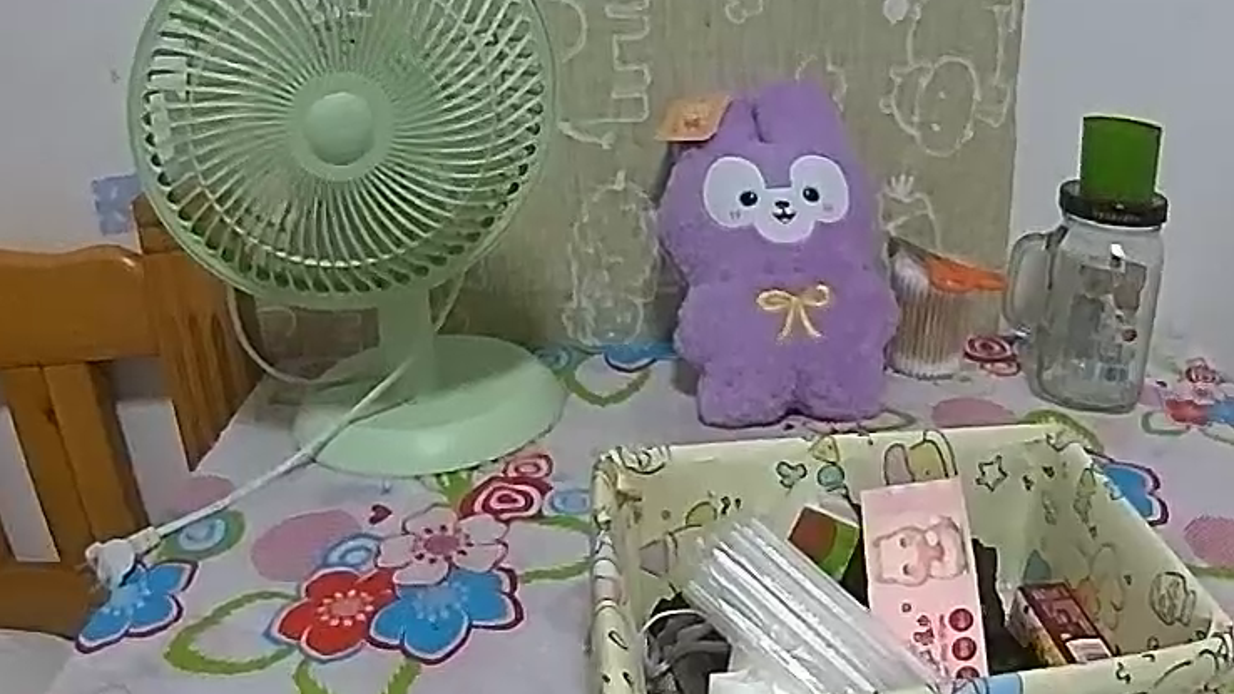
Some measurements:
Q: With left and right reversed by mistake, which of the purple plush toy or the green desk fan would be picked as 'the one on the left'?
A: the purple plush toy
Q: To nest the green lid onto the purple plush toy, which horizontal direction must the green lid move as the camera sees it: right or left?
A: left
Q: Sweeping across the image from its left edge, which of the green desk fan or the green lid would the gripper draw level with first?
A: the green desk fan
